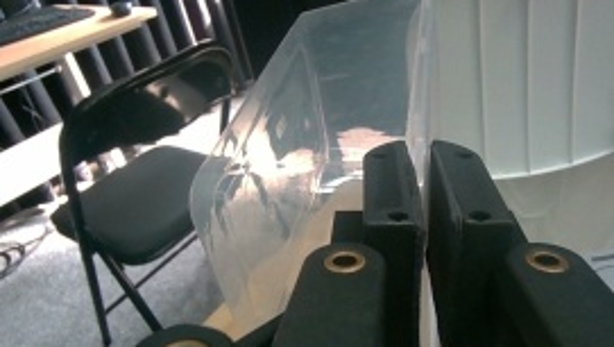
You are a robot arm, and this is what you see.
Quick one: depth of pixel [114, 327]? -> I'd say 150.3 cm.
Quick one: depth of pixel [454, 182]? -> I'd say 8.8 cm.
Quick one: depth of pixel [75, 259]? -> I'd say 183.2 cm.
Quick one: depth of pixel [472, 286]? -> I'd say 7.8 cm.
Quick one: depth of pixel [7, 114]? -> I'd say 189.7 cm.
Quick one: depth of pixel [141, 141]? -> I'd say 102.0 cm.
